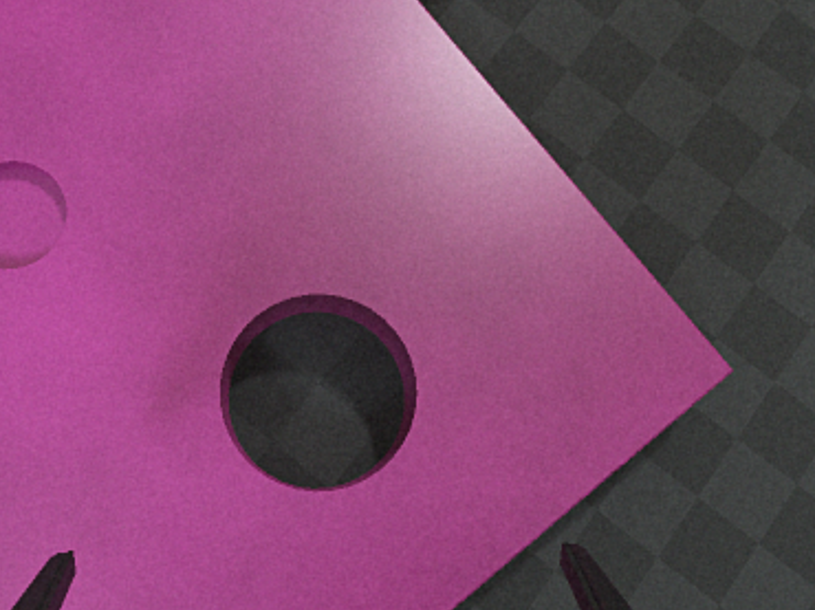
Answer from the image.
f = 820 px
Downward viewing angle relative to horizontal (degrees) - 77°
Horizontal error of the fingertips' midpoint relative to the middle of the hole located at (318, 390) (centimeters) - 2.8 cm
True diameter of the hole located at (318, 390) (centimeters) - 3.9 cm
